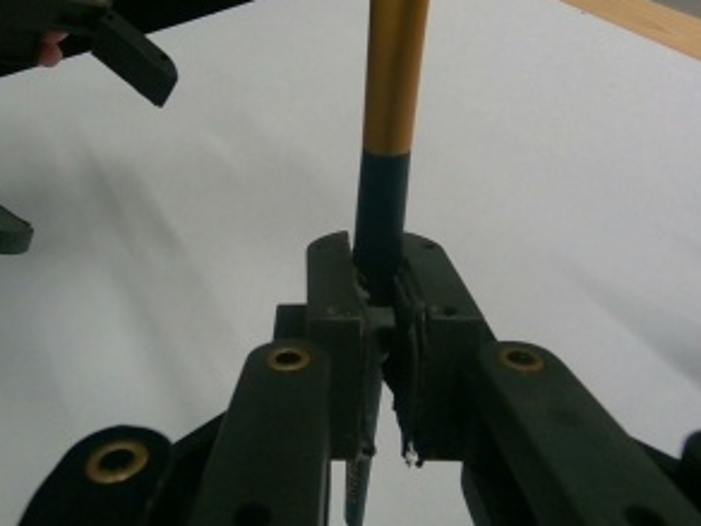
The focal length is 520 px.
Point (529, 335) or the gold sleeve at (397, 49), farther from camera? point (529, 335)
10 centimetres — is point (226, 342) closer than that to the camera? nope
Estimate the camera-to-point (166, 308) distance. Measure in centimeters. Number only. 25.7
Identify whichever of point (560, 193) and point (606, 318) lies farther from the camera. point (560, 193)
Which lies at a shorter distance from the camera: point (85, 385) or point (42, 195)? point (85, 385)
